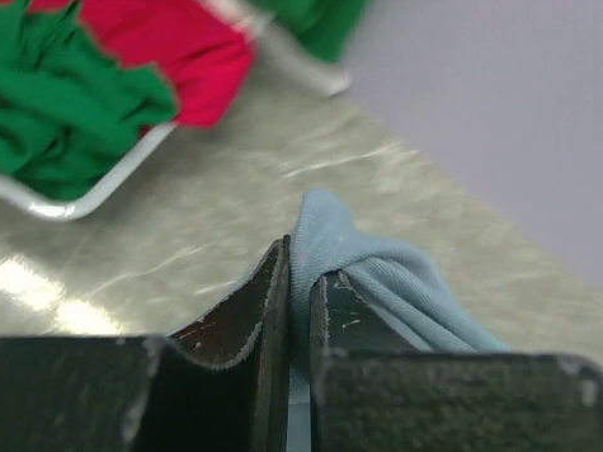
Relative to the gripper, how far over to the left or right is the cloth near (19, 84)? Left: 0.236 m
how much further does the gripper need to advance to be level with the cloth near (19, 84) 0.225 m
